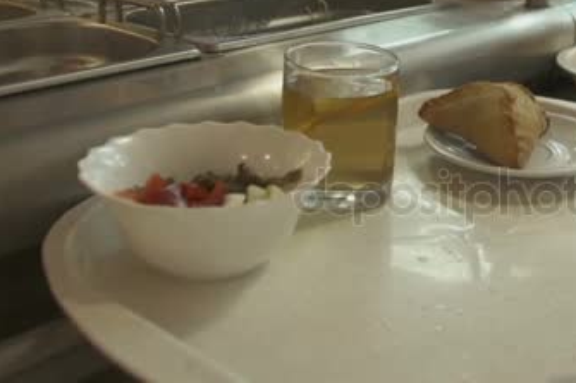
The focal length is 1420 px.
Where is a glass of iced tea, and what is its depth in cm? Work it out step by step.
Location: (346, 117)
Endpoints: (327, 43), (370, 208)
Span in the image = sqrt((370 - 327)**2 + (208 - 43)**2) = 171 px
Real span ~ 10.8 cm
Depth = focal length * real span / span in the image = 1420 * 10.8 / 171 = 89.7 cm
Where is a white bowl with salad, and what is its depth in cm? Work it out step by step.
Location: (205, 193)
Endpoints: (88, 188), (320, 181)
Span in the image = sqrt((320 - 88)**2 + (188 - 181)**2) = 232 px
Real span ~ 13.2 cm
Depth = focal length * real span / span in the image = 1420 * 13.2 / 232 = 80.8 cm
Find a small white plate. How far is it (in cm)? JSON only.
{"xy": [545, 157], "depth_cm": 97.5}
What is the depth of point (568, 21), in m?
1.242
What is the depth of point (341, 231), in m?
0.876
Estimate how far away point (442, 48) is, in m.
1.090
